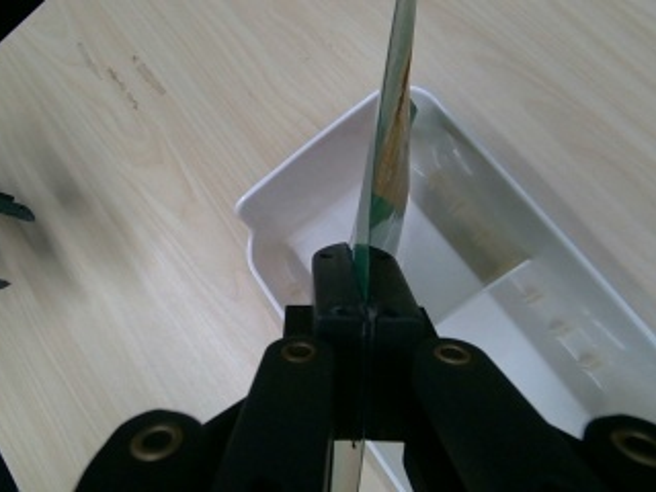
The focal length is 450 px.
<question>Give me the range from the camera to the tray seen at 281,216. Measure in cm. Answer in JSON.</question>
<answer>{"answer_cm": 29.2}</answer>
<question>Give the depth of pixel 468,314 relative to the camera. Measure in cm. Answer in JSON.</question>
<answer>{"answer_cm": 30.2}</answer>
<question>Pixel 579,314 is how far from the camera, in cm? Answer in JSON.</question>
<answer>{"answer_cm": 25.2}</answer>
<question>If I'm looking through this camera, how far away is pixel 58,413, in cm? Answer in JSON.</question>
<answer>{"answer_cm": 34.7}</answer>
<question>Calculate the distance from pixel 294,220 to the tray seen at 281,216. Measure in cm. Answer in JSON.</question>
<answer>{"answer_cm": 1.9}</answer>
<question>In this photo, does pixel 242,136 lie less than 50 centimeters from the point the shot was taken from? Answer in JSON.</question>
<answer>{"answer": true}</answer>
